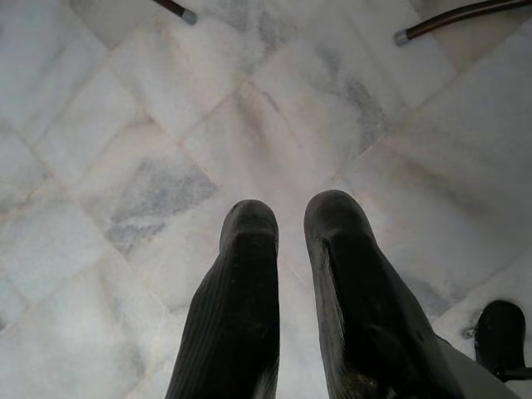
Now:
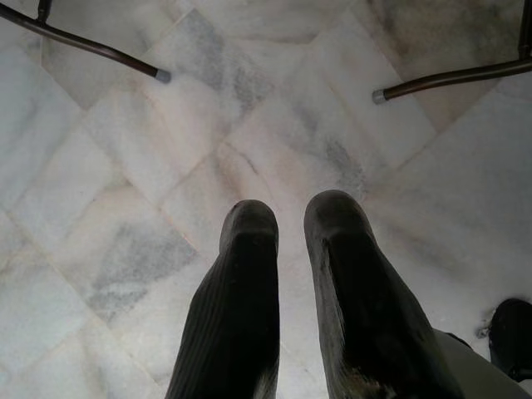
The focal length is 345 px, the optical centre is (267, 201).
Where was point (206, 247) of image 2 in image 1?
[226, 182]
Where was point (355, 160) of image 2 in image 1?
[375, 99]
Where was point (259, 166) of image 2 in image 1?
[281, 104]
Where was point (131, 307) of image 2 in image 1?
[149, 240]
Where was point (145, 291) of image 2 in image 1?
[164, 224]
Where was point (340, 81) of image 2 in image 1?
[363, 24]
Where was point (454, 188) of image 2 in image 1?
[473, 127]
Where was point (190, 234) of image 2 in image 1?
[210, 169]
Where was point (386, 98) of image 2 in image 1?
[408, 38]
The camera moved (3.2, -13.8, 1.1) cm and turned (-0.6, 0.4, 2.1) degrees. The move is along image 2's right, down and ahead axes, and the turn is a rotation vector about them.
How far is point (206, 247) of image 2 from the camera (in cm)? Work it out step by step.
In image 1: (226, 182)
Lens distortion: small
With the camera's turn undone = (226, 182) rotated by (0.6, -0.4, -2.1) degrees = (223, 180)
Shift in y = 180 − 247 = -67 px
Pixels from centre = 180 − 201 = -21 px
Depth = (focal length × move down − pixels from centre × move ahead) ÷ shift = (345 × (-13.8) − (-21) × 1.1) ÷ (-67) = (-4761 − (-23.1)) ÷ (-67) = -4737.9 ÷ (-67) = 70.7 cm
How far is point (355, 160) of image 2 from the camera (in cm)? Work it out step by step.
In image 1: (375, 99)
Lens distortion: small
With the camera's turn undone = (375, 99) rotated by (0.6, -0.4, -2.1) degrees = (369, 91)
Shift in y = 91 − 160 = -69 px
Pixels from centre = 91 − 201 = -110 px
Depth = (focal length × move down − pixels from centre × move ahead) ÷ shift = (345 × (-13.8) − (-110) × 1.1) ÷ (-69) = (-4761 − (-121)) ÷ (-69) = -4640 ÷ (-69) = 67.2 cm
